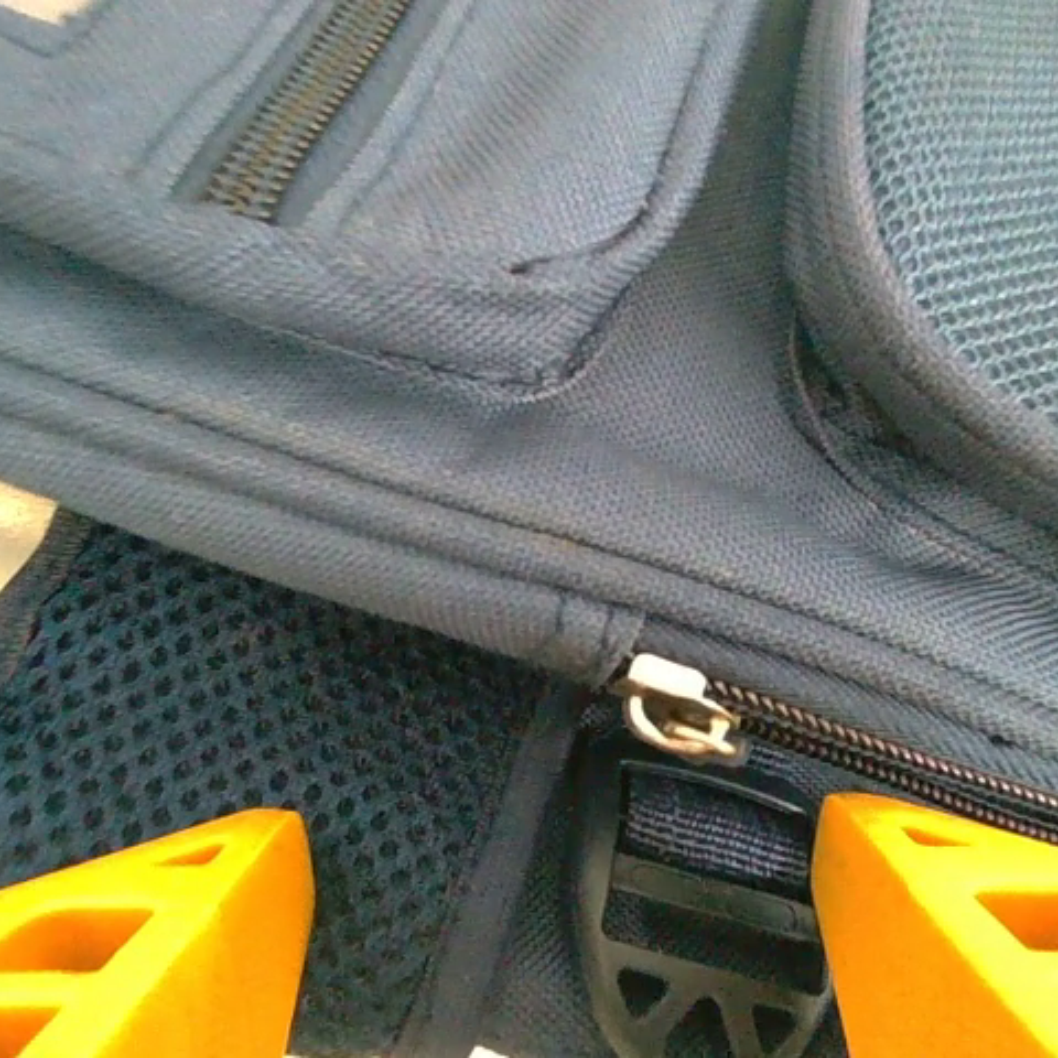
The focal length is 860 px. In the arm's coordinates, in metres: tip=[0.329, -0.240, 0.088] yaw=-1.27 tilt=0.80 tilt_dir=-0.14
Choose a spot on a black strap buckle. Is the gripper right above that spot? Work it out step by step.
Black strap buckle: pixel (699, 937)
Spot straight below the gripper: (523, 830)
Offset right in the image ~ 0.018 m
Offset up in the image ~ -0.011 m
Image right, in the arm's axes = (cos(yaw), sin(yaw)) = (cos(-1.27), sin(-1.27)) = (0.296, -0.955)
Image up, in the arm's axes = (-sin(yaw), cos(yaw)) = (0.955, 0.296)
Move = offset right * image right + offset up * image up = 0.018 * (0.296, -0.955) + (-0.011) * (0.955, 0.296) = (-0.005, -0.020) m
New position = tip + move = (0.329, -0.240) + (-0.005, -0.020) = (0.324, -0.260) m
Distance to move = sqrt((-0.005)**2 + (-0.020)**2) = 0.021 m
Lined up (within 0.02 m)? 0.021 >= 0.02, so no
